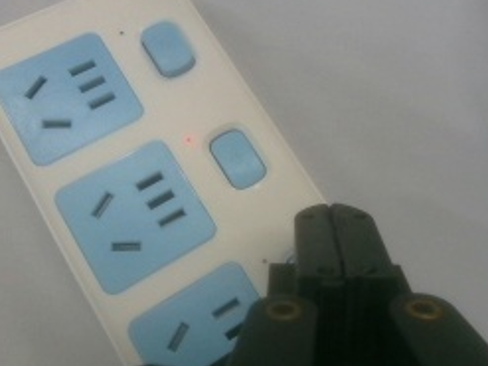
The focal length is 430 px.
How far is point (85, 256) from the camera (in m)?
0.114
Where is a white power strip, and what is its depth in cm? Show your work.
Pixel: (168, 183)
Opposite edges: (49, 227), (261, 107)
Size in the image = sqrt((261 - 49)**2 + (227 - 107)**2) = 244 px
Physical size ~ 6.8 cm
Depth = focal length * physical size / size in the image = 430 * 6.8 / 244 = 12.0 cm
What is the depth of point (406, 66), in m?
0.175
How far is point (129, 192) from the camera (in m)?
0.120
